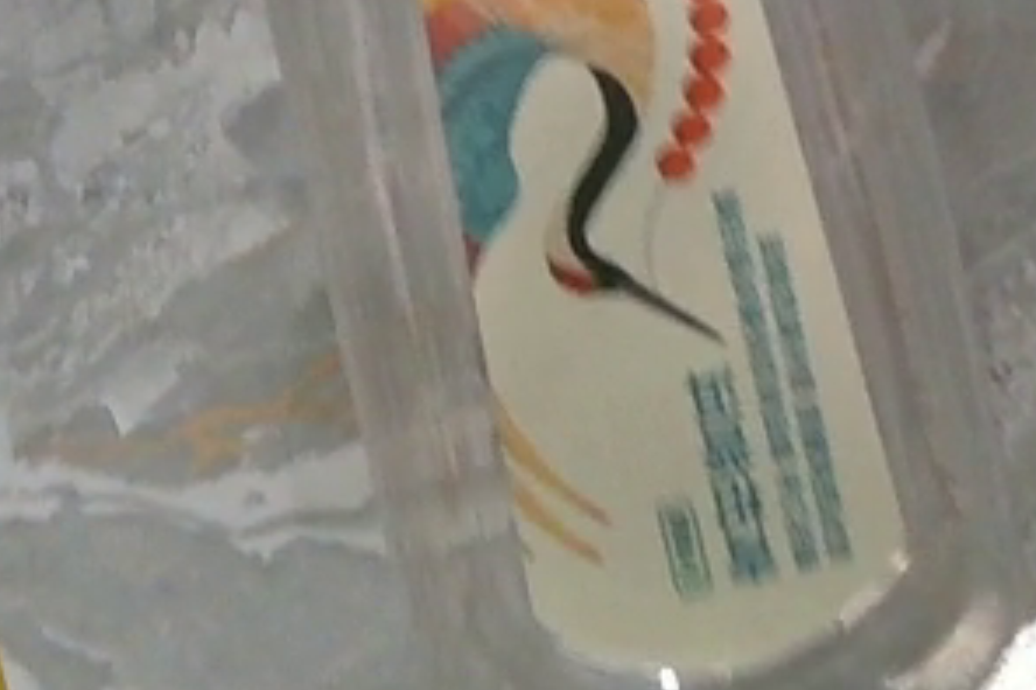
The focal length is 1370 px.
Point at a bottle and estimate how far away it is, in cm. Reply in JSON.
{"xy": [656, 316], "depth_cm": 11.2}
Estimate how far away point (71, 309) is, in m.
0.173
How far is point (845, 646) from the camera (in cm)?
11.5
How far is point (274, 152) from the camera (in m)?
0.172
